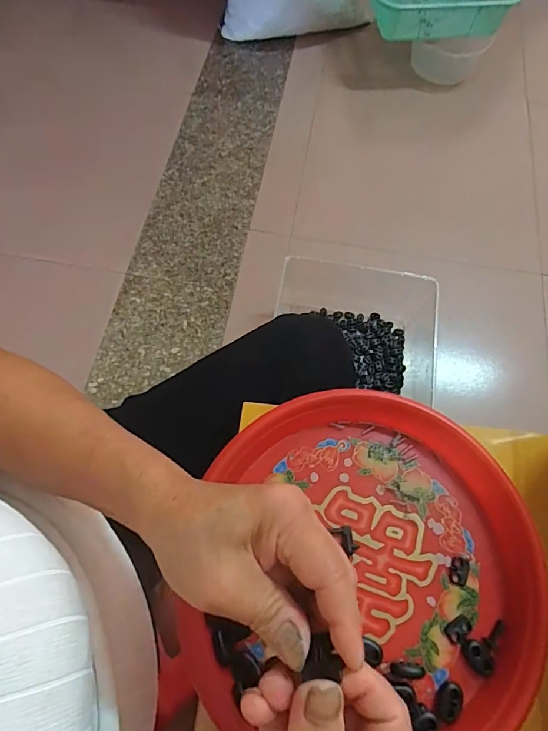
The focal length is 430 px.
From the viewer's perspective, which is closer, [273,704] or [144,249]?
[273,704]

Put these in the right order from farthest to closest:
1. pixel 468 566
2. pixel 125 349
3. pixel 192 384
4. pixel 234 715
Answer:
pixel 125 349 → pixel 192 384 → pixel 468 566 → pixel 234 715

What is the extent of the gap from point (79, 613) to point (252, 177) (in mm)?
1121

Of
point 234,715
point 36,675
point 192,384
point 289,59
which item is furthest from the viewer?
point 289,59

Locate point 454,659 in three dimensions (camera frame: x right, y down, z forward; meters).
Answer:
(0.120, 0.194, 0.282)

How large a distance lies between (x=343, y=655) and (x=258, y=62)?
1.649 m

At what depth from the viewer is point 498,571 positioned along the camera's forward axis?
0.982 feet

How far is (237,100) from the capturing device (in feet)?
4.217

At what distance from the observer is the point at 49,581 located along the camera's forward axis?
206 millimetres

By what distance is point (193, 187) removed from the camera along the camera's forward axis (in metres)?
1.127

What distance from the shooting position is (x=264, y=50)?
1.420m

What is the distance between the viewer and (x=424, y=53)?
1.311 m

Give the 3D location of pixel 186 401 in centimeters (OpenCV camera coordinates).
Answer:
(-9.0, 3.7, 45.9)

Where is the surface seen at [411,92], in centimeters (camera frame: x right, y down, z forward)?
(43.7, -86.2, 133.2)

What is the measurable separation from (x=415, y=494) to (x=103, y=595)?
0.766ft

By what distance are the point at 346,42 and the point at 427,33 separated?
26.8 centimetres

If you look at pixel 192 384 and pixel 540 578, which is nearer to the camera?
pixel 540 578

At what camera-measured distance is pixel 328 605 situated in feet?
0.628

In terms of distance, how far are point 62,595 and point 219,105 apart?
4.567 ft

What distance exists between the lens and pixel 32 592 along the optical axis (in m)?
0.195

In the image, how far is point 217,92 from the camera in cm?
130.4

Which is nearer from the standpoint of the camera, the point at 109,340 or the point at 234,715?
the point at 234,715

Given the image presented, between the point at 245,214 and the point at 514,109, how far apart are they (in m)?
0.939
